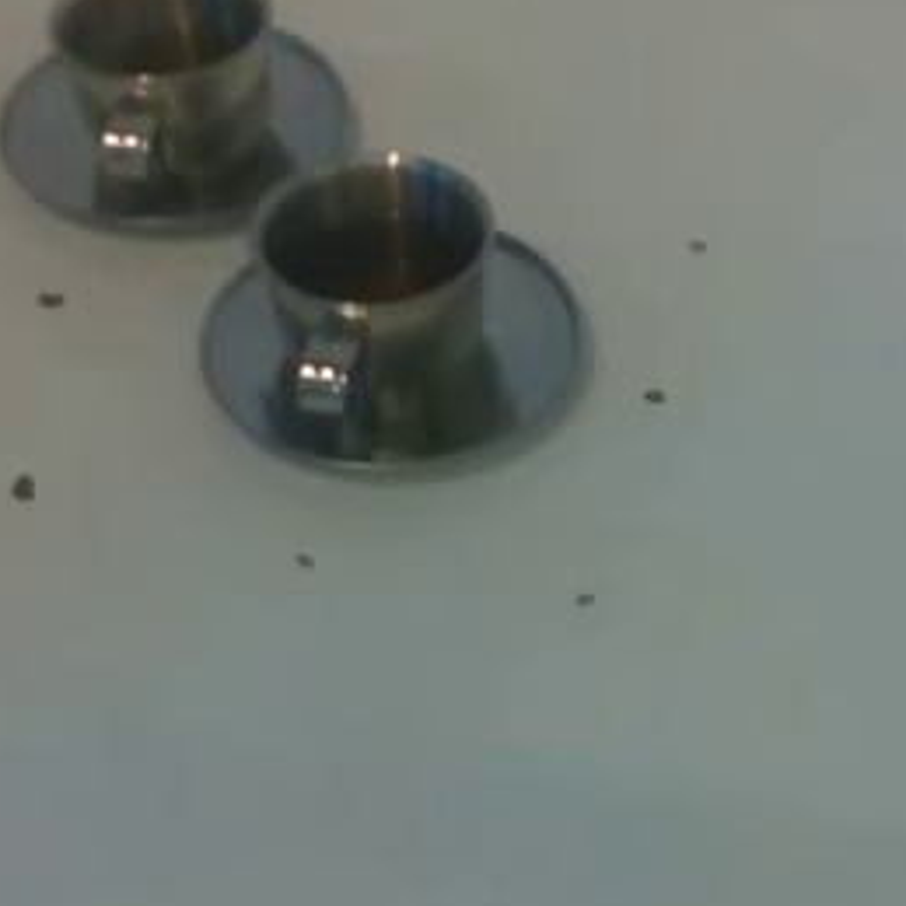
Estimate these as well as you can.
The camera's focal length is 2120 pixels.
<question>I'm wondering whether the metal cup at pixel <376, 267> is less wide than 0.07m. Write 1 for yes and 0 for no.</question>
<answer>1</answer>
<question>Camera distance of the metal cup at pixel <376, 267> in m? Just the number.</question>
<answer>0.517</answer>
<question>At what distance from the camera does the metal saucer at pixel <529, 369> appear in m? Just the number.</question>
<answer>0.527</answer>
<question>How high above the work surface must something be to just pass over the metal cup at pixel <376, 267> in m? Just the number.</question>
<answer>0.045</answer>
